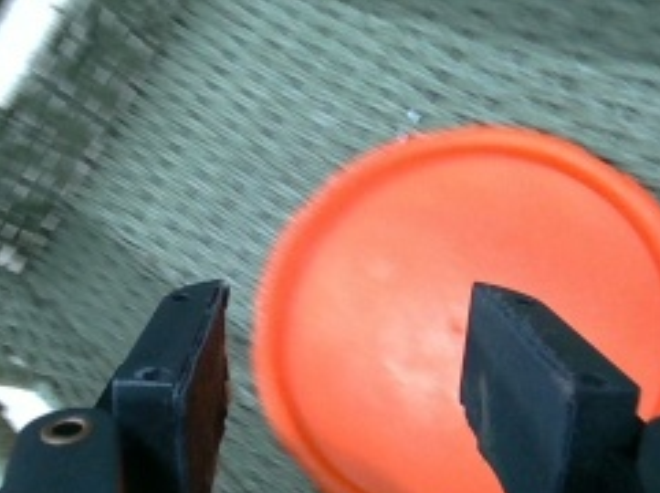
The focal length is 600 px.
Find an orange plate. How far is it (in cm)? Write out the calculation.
Pixel: (469, 206)
Endpoints: (304, 466), (640, 189)
Size in the image = sqrt((640 - 304)**2 + (466 - 189)**2) = 435 px
Real size ~ 14.6 cm
Depth = focal length * real size / size in the image = 600 * 14.6 / 435 = 20.1 cm
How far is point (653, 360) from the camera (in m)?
0.177
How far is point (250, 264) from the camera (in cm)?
28.6
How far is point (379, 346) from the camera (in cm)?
22.3
